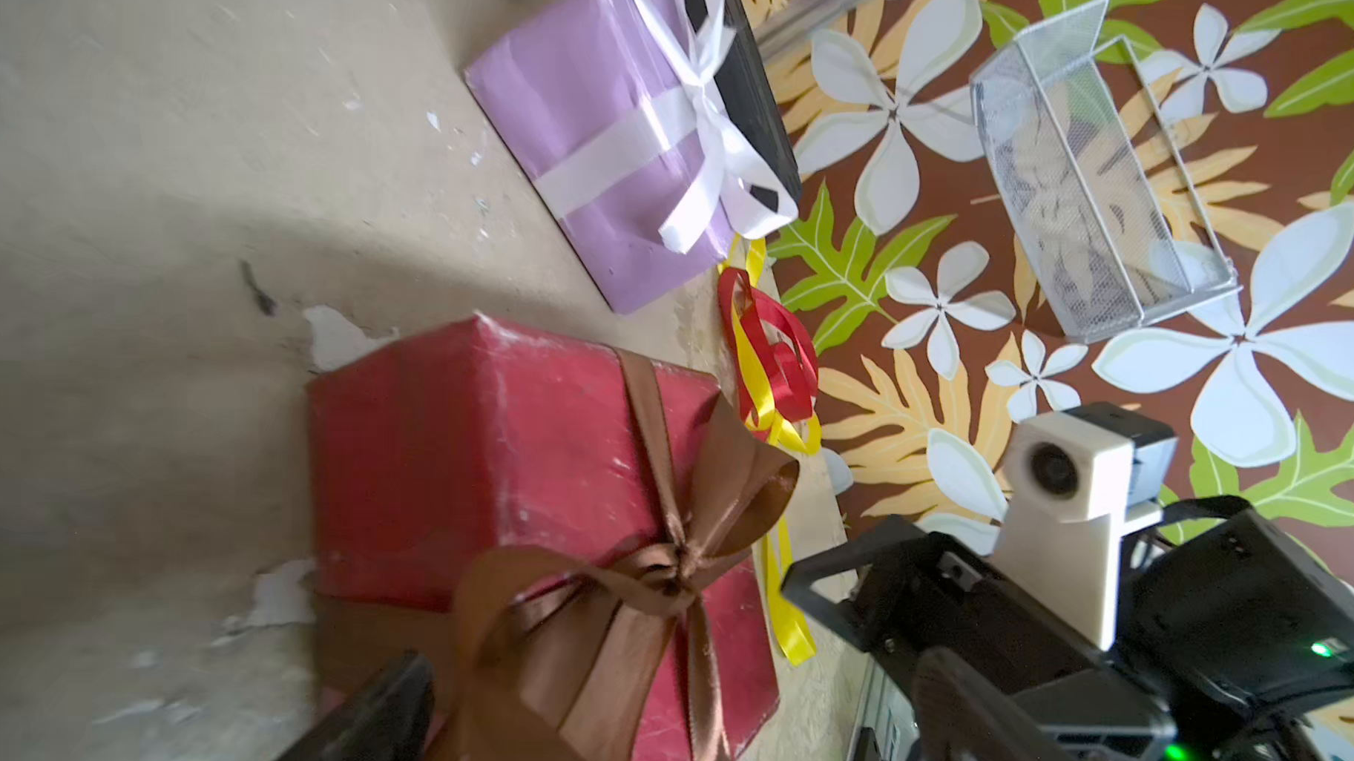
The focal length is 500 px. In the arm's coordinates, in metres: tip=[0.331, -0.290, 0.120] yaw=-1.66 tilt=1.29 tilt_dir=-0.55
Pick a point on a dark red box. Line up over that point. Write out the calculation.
Dark red box: pixel (475, 446)
Where the gripper would land: (374, 699)
Error right in the image ≈ -0.032 m (measured in the arm's xy plane; from this camera angle, the point appears right of the landing spot)
Error up in the image ≈ 0.043 m
Image right, in the arm's axes = (cos(yaw), sin(yaw)) = (cos(-1.66), sin(-1.66)) = (-0.089, -0.996)
Image up, in the arm's axes = (-sin(yaw), cos(yaw)) = (0.996, -0.089)
Move = error right · image right + error up · image up = -0.032 · (-0.089, -0.996) + 0.043 · (0.996, -0.089) = (0.046, 0.028) m
New position = tip + move = (0.331, -0.290) + (0.046, 0.028) = (0.377, -0.262) m
Length of the move = √(0.046² + 0.028²) = 0.054 m
Lined up before the move (within 0.02 m)? 0.054 ≥ 0.02, so no
